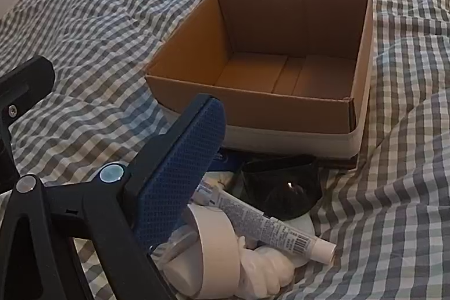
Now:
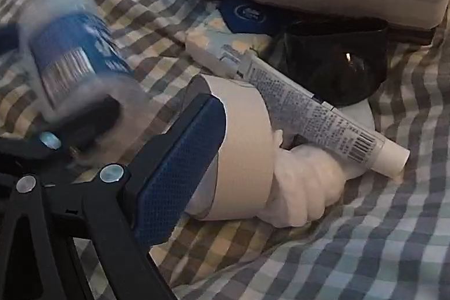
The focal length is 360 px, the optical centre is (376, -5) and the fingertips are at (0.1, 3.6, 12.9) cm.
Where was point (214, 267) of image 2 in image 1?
out of view
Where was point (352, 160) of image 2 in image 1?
[296, 254]
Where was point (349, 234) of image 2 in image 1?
[293, 298]
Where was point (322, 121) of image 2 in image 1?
[272, 229]
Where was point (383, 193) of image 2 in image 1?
[318, 274]
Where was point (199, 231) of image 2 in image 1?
out of view
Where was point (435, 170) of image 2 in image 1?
[352, 256]
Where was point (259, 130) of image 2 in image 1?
[228, 237]
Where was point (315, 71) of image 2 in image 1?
[268, 194]
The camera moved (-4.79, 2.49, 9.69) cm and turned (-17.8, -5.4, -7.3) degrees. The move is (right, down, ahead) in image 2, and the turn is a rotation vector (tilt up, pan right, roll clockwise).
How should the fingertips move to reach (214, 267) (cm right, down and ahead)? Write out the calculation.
Same point in image 1: out of view, so can't triangulate
Depth ≈ 14.0 cm
Right of the camera ≈ -8.9 cm
Down from the camera ≈ 15.0 cm
From the fingertips = (right, down, depth) − fingertips = (-8.9, 15.0, 14.0) − (0.1, 3.6, 12.9) = (-9.0, 11.4, 1.1) cm
If I closed now, would that point be between the fingertips? no
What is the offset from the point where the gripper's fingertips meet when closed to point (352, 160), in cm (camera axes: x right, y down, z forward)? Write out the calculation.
Same point in image 1: (296, 254)
Lens distortion: too large to triangulate
Depth ≈ 18.8 cm
Right of the camera ≈ -1.3 cm
Down from the camera ≈ 9.3 cm
From the fingertips = (right, down, depth) − fingertips = (-1.3, 9.3, 18.8) − (0.1, 3.6, 12.9) = (-1.4, 5.7, 5.9) cm
If I closed now, would that point be between the fingertips? no
